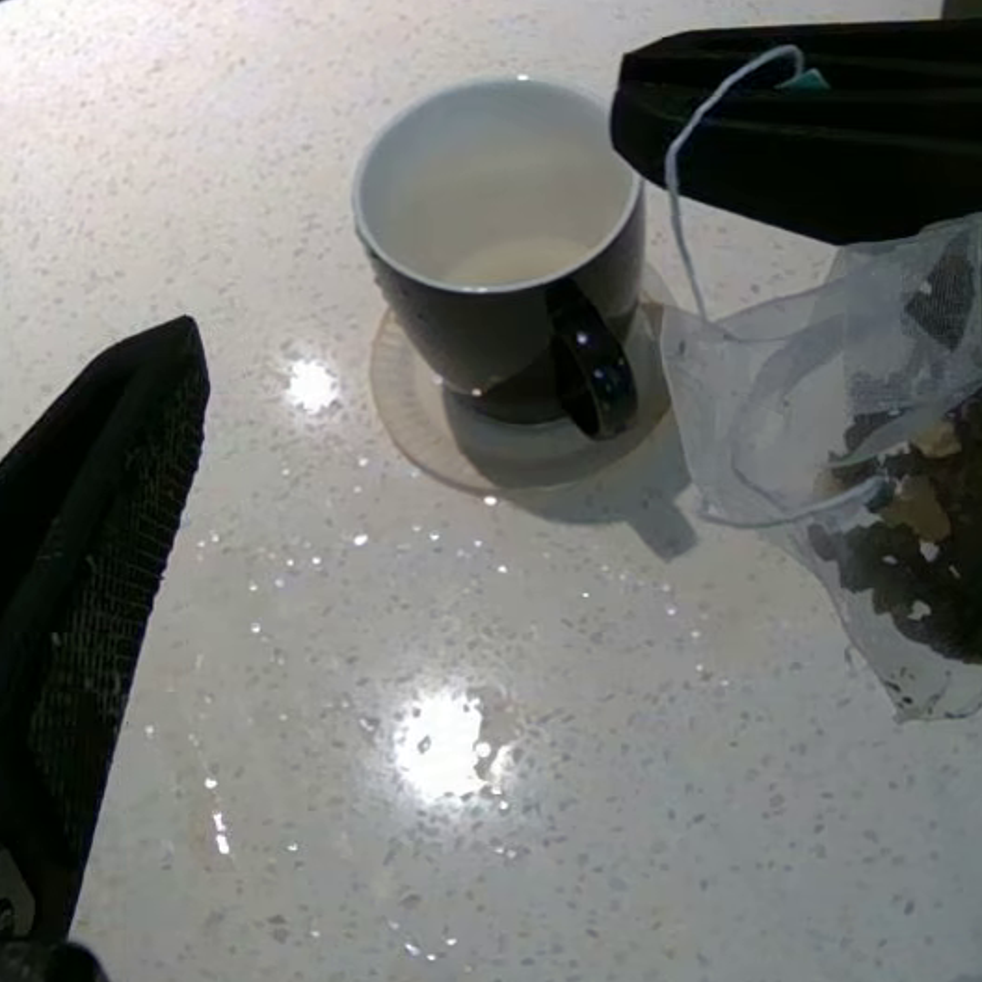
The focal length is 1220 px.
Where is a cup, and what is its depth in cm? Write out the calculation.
Pixel: (497, 192)
Opposite edges: (498, 80), (498, 419)
Span in the image = 419 - 80 = 339 px
True span ≈ 11.3 cm
Depth = focal length * true span / span in the image = 1220 * 11.3 / 339 = 40.7 cm
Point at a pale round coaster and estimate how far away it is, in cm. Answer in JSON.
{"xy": [480, 452], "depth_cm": 43.3}
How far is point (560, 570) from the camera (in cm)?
40.7
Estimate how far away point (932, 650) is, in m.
0.13
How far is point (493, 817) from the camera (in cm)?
36.6
